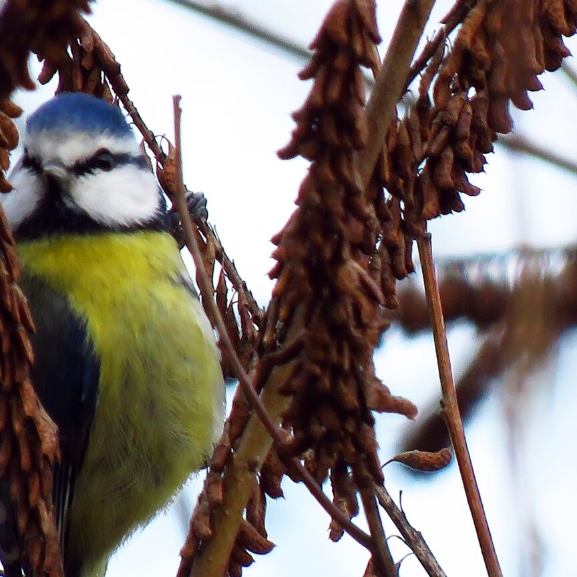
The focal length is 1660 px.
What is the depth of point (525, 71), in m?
0.189
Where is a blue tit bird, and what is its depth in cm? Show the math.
Pixel: (99, 336)
Edges: (87, 97), (103, 574)
Span in the image = √((103 − 87)² + (574 − 97)²) = 477 px
Actual span ≈ 8.2 cm
Distance = focal length × actual span / span in the image = 1660 × 8.2 / 477 = 28.5 cm
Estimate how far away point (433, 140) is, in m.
0.197
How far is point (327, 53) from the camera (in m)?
0.168
